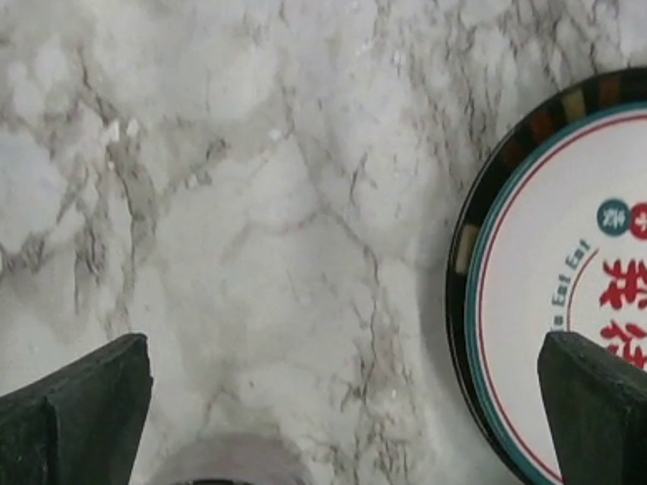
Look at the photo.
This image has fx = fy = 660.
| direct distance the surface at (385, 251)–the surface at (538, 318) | 81 mm |
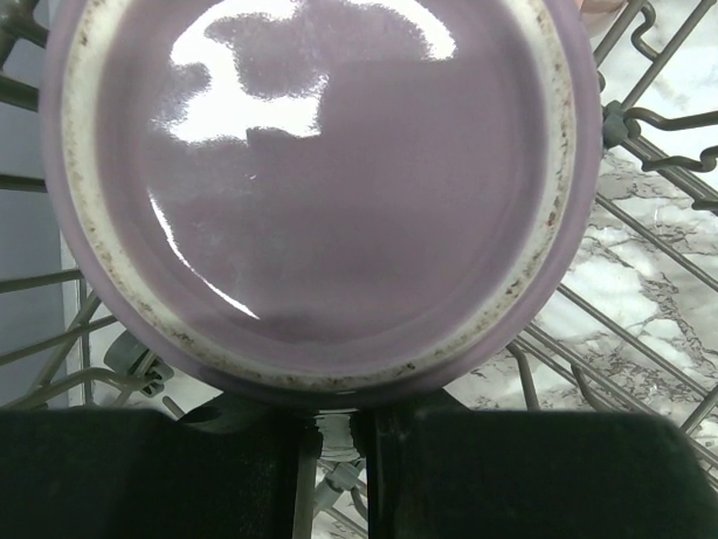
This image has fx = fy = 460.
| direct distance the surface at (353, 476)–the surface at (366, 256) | 162 mm |
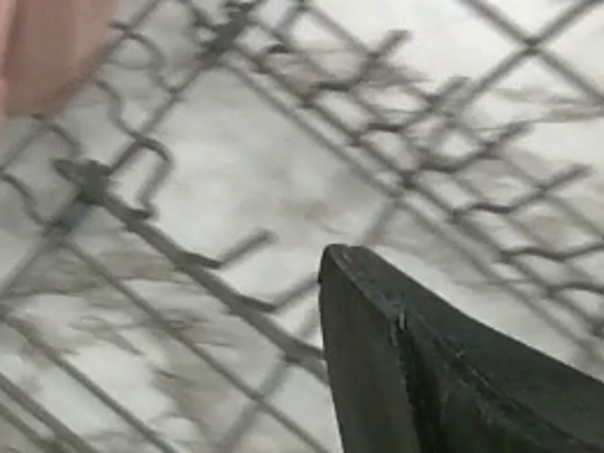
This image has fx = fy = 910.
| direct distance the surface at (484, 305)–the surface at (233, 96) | 159 mm |
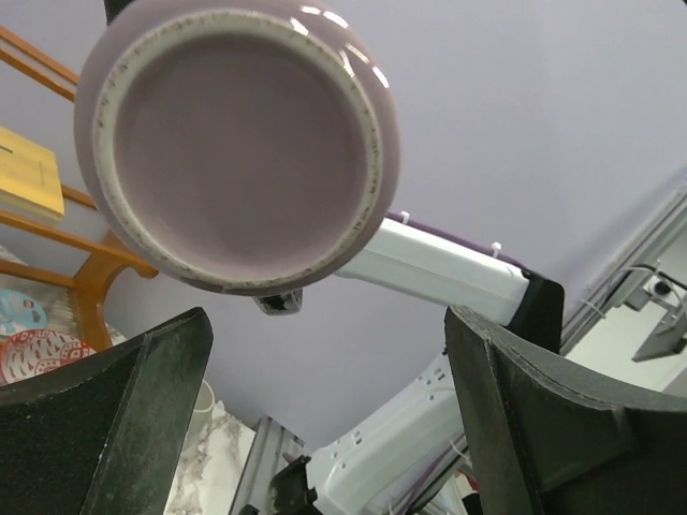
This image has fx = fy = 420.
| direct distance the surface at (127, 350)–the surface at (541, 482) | 94 mm |
